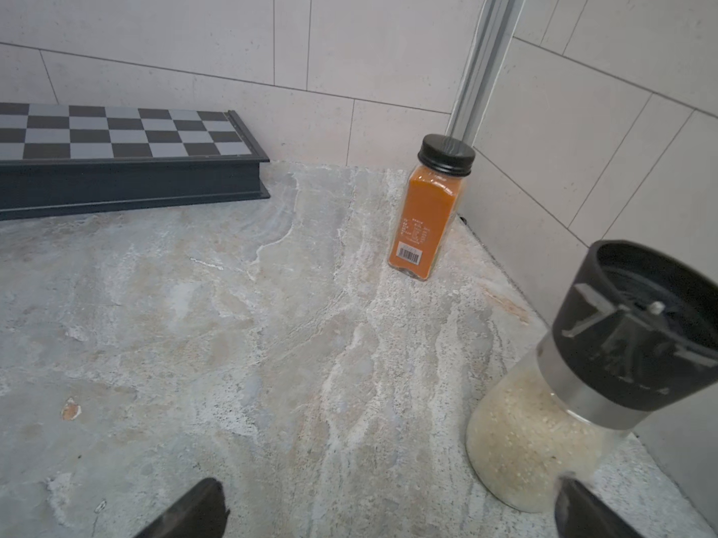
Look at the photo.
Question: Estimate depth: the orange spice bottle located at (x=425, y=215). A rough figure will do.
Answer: 11 inches

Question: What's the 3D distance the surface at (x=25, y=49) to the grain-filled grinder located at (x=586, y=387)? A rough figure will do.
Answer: 21 inches

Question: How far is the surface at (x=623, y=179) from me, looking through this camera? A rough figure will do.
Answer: 12 inches

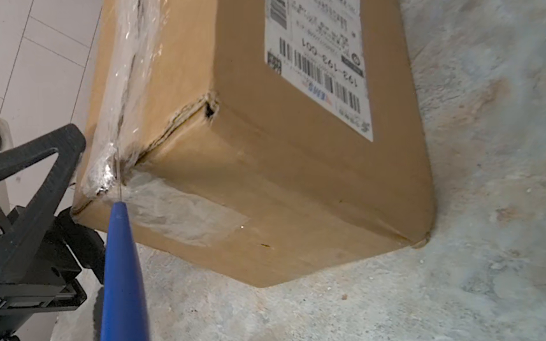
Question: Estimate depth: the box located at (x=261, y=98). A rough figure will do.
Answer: 8 inches

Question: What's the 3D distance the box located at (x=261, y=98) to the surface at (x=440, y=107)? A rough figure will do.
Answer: 5 inches

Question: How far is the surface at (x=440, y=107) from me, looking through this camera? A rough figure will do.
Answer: 12 inches

